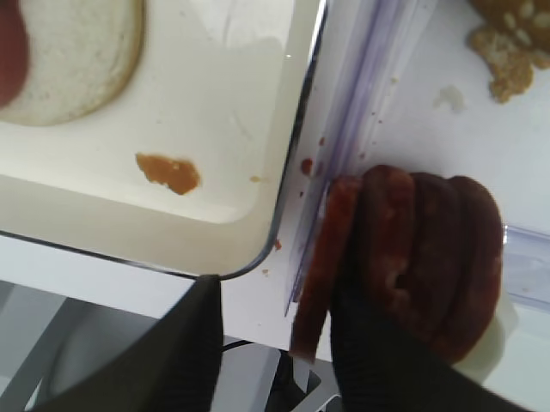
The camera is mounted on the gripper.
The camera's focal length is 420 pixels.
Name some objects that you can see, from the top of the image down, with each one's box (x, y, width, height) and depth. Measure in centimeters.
round bread slice: [0, 0, 144, 126], 13.5 cm
white tray: [0, 0, 319, 274], 14.7 cm
brown food crumb: [468, 26, 66, 78], 13.3 cm
brown food crumb: [136, 154, 64, 41], 16.8 cm
brown food crumb: [301, 158, 12, 18], 16.1 cm
clear plastic container: [504, 227, 46, 85], 16.7 cm

